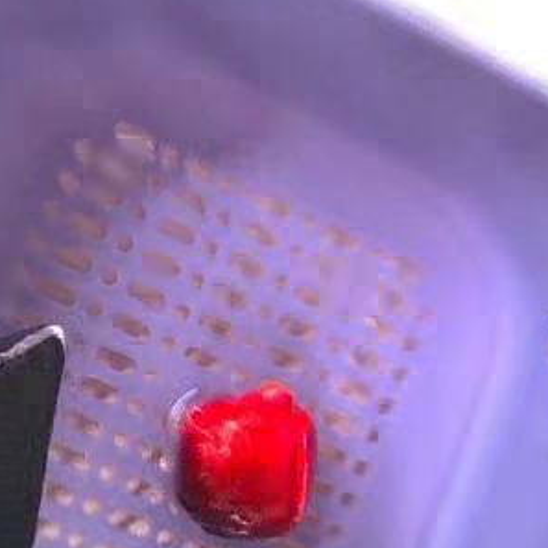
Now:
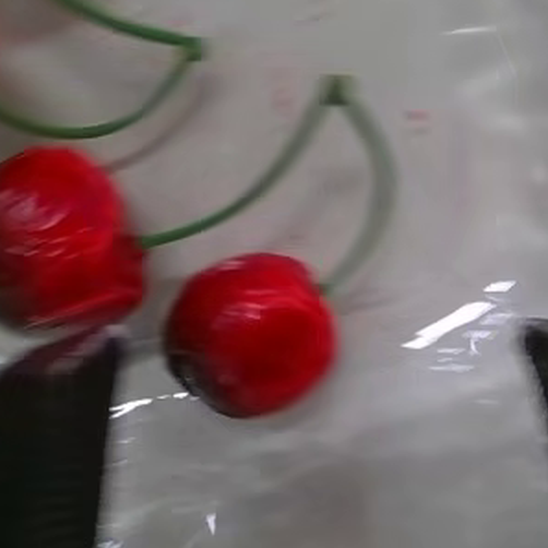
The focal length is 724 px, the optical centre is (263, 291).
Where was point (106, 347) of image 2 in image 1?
on the gripper
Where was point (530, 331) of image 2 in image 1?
on the gripper
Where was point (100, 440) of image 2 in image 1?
on the gripper
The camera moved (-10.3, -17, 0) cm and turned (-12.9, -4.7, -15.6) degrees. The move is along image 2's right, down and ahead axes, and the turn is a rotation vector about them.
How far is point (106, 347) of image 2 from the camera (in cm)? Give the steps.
Same point in image 1: it moves with the camera, so can't triangulate
Depth by eye: about 9.8 cm
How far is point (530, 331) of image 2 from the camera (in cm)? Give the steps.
Same point in image 1: it moves with the camera, so can't triangulate
Depth by eye: about 10.3 cm
